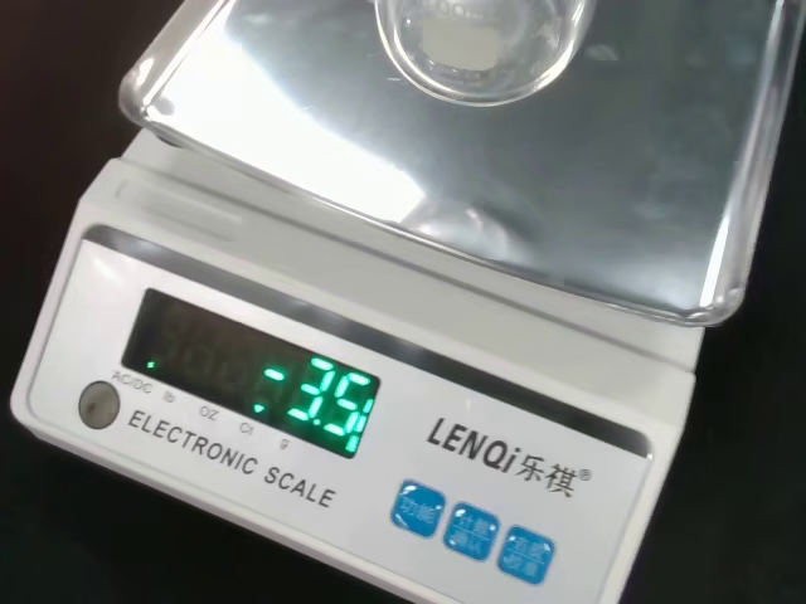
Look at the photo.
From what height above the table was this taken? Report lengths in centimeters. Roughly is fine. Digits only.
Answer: 26
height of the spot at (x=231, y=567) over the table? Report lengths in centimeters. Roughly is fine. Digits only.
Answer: 0
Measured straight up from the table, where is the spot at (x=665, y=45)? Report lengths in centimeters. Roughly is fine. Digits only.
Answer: 7
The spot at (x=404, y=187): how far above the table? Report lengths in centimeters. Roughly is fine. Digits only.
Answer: 7
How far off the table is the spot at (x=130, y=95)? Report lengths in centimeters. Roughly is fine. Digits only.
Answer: 8
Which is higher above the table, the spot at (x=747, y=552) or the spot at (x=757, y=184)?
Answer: spot at (x=757, y=184)
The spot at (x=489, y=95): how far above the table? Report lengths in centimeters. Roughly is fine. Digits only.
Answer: 7
